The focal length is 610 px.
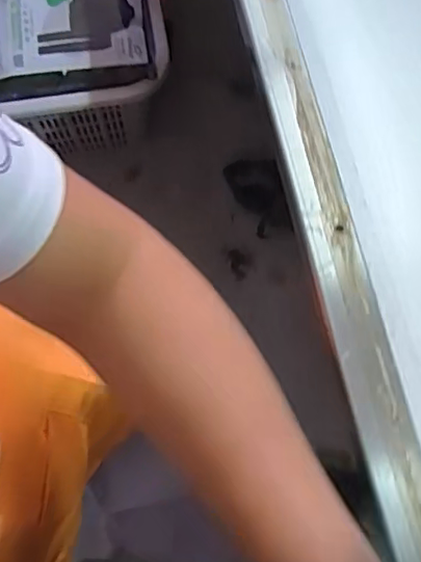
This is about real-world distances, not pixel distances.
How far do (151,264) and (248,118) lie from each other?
111.2 cm

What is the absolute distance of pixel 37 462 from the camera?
19.64 inches

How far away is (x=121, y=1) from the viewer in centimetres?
103.4

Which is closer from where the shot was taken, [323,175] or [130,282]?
[130,282]

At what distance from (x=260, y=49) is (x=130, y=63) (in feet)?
1.57

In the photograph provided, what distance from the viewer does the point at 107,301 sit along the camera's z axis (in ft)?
0.98

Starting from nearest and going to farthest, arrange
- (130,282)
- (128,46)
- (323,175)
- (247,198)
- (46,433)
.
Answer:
(130,282) < (46,433) < (323,175) < (128,46) < (247,198)

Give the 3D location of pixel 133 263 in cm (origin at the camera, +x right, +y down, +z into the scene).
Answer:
(-3.8, -0.9, 29.9)

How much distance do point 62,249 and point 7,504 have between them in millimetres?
238

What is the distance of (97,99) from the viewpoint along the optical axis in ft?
3.44

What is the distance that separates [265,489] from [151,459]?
34.26 inches

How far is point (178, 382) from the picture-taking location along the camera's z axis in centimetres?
29.8

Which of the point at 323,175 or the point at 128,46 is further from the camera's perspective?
the point at 128,46

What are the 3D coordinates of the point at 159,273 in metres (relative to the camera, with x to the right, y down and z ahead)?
(-0.026, -0.004, 0.310)

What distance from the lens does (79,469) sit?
58.7cm

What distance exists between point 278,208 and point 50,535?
0.89 metres

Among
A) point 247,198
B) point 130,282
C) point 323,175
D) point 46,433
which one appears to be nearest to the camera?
point 130,282

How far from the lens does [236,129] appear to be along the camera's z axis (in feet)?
4.52

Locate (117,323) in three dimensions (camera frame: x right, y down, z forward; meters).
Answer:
(-0.044, 0.019, 0.298)

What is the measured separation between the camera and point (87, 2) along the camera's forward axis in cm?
102.0

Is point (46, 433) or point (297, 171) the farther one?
point (297, 171)

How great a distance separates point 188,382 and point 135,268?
2.33 inches

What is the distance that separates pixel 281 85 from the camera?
0.62 meters
